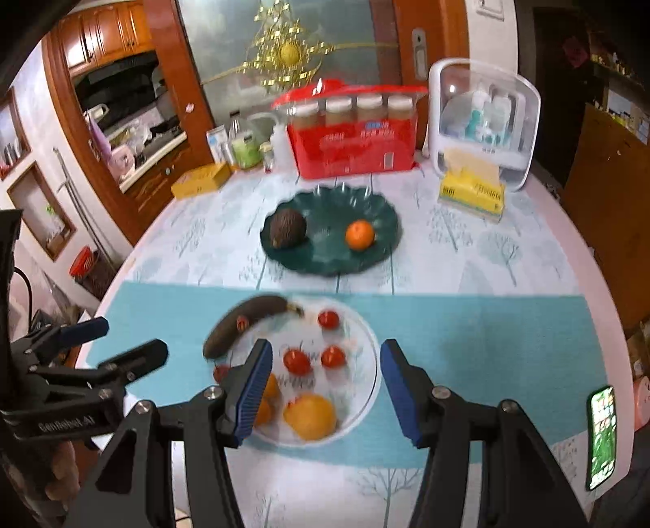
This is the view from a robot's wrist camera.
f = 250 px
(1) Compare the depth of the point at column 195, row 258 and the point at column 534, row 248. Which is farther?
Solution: the point at column 195, row 258
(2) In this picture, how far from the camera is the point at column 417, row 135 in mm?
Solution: 592 mm
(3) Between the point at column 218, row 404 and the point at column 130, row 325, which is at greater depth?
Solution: the point at column 130, row 325
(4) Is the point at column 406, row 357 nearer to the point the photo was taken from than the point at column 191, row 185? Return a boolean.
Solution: true
